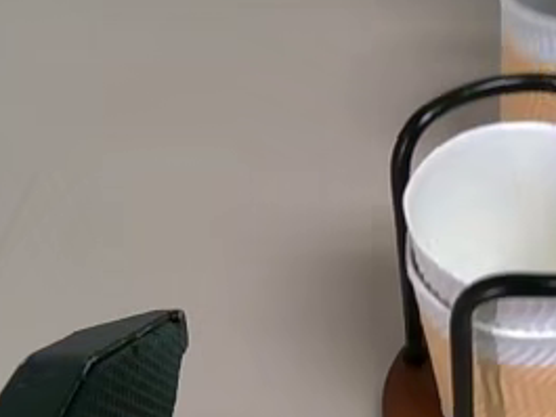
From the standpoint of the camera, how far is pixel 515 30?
0.35 meters

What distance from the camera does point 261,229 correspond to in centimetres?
38.5

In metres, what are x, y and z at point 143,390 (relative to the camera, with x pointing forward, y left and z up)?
(0.090, 0.014, -0.020)

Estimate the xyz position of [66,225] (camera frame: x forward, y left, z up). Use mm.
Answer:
(411, 101, -9)

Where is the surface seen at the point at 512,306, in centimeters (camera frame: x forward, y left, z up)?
(20.8, -6.1, -2.5)

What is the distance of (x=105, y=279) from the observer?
38.1 cm

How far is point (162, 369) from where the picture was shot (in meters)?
0.10

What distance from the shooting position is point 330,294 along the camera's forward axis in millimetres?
351

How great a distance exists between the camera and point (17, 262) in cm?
39.9

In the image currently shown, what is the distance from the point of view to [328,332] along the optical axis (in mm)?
338

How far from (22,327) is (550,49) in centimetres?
25.5

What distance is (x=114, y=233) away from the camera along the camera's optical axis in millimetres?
401

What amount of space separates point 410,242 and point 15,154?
28.6 centimetres

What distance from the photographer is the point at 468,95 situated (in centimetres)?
25.9
